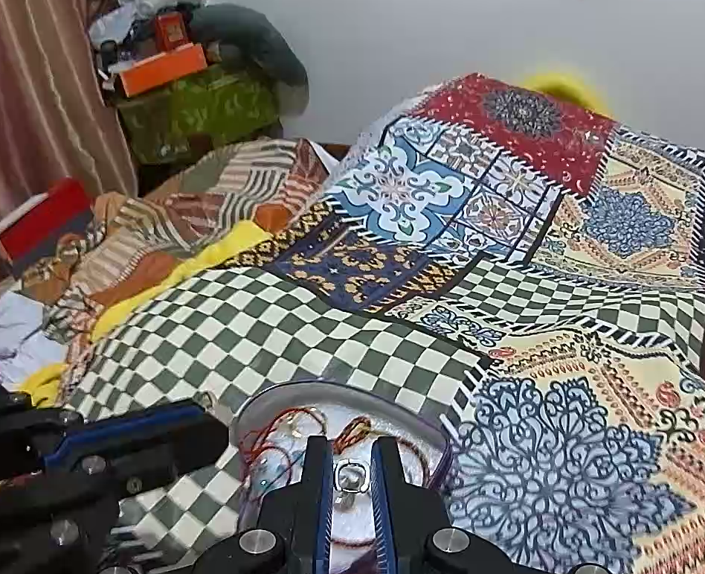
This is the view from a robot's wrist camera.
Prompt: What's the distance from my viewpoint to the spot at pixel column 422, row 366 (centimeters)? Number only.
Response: 24.5

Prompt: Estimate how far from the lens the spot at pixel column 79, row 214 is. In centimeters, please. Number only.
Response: 104.7

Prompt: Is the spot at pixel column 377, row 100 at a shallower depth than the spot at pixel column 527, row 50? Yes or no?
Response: no

